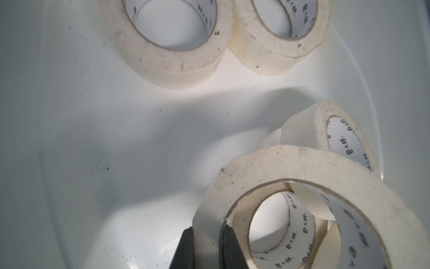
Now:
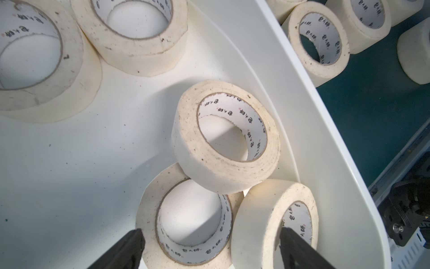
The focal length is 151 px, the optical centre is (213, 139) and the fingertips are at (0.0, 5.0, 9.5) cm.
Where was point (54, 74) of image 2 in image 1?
[203, 46]
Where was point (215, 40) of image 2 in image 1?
[335, 60]
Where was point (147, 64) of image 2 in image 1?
[273, 63]
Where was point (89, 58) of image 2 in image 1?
[229, 40]
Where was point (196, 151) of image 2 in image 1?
[332, 166]
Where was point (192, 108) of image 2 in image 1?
[323, 125]
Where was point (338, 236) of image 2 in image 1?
out of view
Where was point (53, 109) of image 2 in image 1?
[184, 79]
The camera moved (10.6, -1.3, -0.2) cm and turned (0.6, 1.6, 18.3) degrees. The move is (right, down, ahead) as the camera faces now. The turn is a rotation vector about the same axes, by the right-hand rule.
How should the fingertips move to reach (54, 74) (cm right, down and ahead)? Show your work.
Same point in image 1: (203, 46)
Lens distortion: small
Corrected for the turn = (203, 46) rotated by (-0.6, -1.6, -18.3) degrees = (170, 56)
Parallax in x = 170 - 54 = 116 px
Pixels from centre = 170 - 213 = -43 px
Depth = (focal length * move right - pixels from centre * move ahead) / parallax = (151 * 10.6 - (-43) * (-0.2)) / 116 = (1600.6 - 8.6) / 116 = 1592 / 116 = 13.7 cm
Right of the camera ≈ -14.4 cm
Down from the camera ≈ -5.6 cm
From the fingertips = (right, down, depth) - fingertips = (-14.4, -5.6, 13.7) - (0.0, 5.0, 9.5) = (-14.4, -10.6, 4.2) cm
Between the fingers? no
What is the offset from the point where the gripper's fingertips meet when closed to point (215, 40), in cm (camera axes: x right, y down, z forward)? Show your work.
Same point in image 1: (335, 60)
Lens distortion: small
Corrected for the turn = (335, 60) rotated by (-0.6, -1.6, -18.3) degrees = (298, 31)
Parallax in x = 298 - 215 = 83 px
Pixels from centre = 298 - 213 = 85 px
Depth = (focal length * move right - pixels from centre * move ahead) / parallax = (151 * 10.6 - 85 * (-0.2)) / 83 = (1600.6 - (-17)) / 83 = 1617.6 / 83 = 19.5 cm
Right of the camera ≈ 0.3 cm
Down from the camera ≈ -12.1 cm
From the fingertips = (right, down, depth) - fingertips = (0.3, -12.1, 19.5) - (0.0, 5.0, 9.5) = (0.3, -17.1, 10.0) cm
Between the fingers? no
